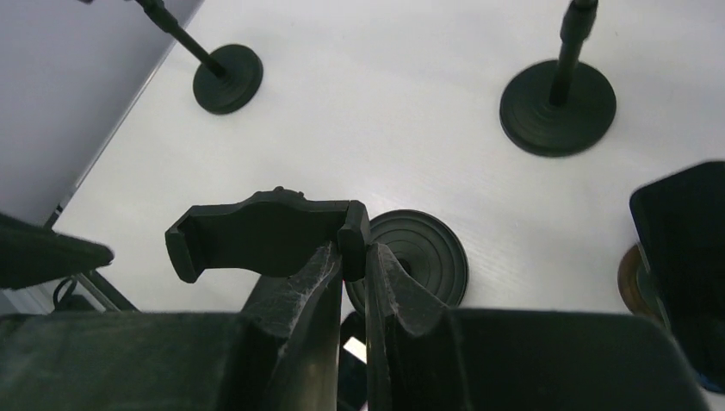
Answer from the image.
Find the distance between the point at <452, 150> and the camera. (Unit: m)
about 0.422m
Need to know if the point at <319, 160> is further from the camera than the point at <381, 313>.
yes
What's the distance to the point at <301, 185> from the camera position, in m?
about 0.466m
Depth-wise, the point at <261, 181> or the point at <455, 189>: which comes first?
the point at <455, 189>
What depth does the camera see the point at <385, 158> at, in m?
about 0.443m
